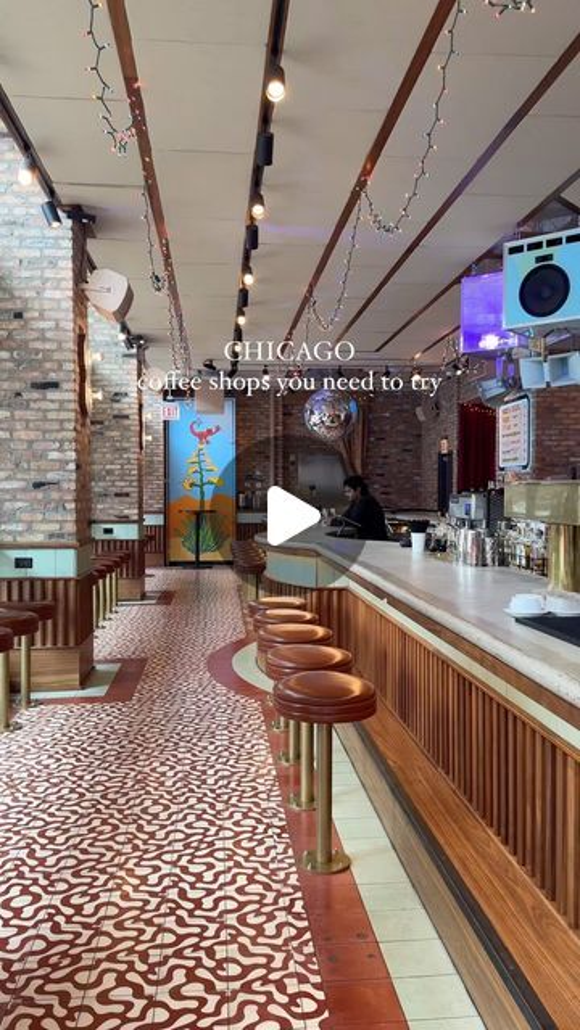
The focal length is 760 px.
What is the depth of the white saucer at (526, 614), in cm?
216.8
